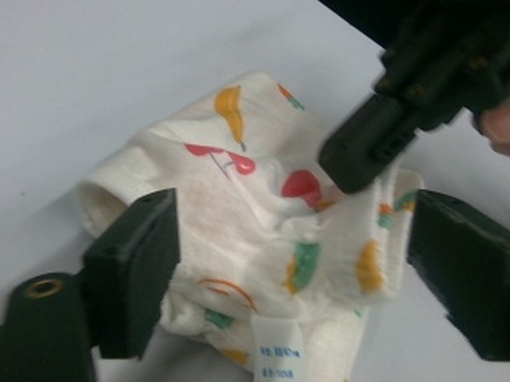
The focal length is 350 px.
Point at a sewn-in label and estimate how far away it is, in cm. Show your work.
Location: (279, 366)
Edge pixels: (256, 349), (302, 347)
Apparent size = √((302 - 256)² + (349 - 347)²) = 46 px
Actual size ≈ 1.5 cm
Distance = focal length × actual size / apparent size = 350 × 1.5 / 46 = 11.4 cm
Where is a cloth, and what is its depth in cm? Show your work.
Location: (294, 247)
Edge pixels: (127, 143), (373, 304)
Apparent size = √((373 - 127)² + (304 - 143)²) = 294 px
Actual size ≈ 11.3 cm
Distance = focal length × actual size / apparent size = 350 × 11.3 / 294 = 13.5 cm
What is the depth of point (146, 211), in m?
0.079
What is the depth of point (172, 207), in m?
0.089
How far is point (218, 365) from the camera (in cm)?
12.4
